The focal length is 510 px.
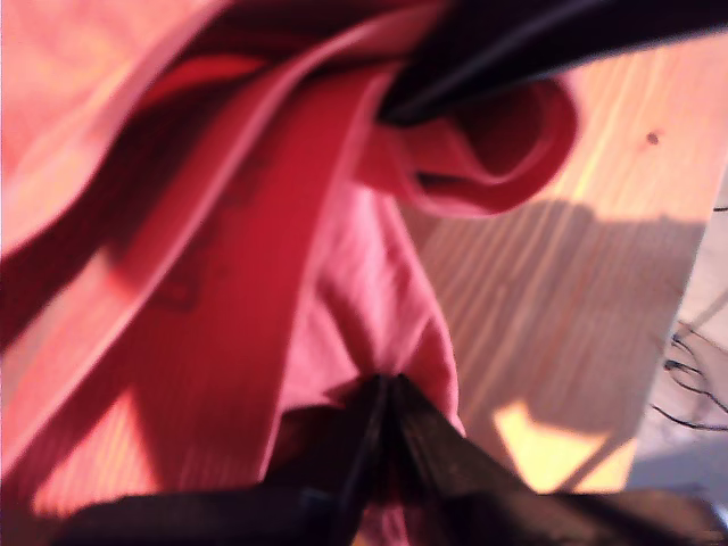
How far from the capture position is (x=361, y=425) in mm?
101

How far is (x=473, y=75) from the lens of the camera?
7.8 cm

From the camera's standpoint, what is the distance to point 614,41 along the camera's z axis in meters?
0.072

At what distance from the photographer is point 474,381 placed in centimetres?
14.7

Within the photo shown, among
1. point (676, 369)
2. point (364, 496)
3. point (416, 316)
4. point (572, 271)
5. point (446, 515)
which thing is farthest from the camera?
point (676, 369)

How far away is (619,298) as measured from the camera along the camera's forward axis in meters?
0.175

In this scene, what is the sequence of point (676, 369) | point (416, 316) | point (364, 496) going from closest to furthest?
point (364, 496) < point (416, 316) < point (676, 369)

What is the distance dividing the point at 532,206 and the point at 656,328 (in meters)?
0.058

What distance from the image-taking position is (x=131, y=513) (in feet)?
0.183

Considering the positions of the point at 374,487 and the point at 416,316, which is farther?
the point at 416,316

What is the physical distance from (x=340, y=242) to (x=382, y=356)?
31 millimetres

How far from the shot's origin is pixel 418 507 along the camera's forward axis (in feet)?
0.306

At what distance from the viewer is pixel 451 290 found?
156mm

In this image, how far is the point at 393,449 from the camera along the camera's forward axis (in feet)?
0.382

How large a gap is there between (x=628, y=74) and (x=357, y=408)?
0.660 ft

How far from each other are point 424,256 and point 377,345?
3.9 centimetres

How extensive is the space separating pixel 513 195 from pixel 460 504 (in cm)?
6.3

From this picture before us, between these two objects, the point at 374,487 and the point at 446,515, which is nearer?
the point at 446,515

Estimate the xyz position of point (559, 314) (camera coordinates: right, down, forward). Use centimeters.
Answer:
(5.8, 1.0, 16.5)

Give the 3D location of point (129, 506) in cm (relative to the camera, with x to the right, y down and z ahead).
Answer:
(-2.7, 2.5, 5.7)

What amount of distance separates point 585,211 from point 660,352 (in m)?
0.055

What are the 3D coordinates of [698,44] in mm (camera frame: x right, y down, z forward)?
(156, -116, 250)

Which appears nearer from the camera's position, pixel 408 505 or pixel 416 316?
pixel 408 505
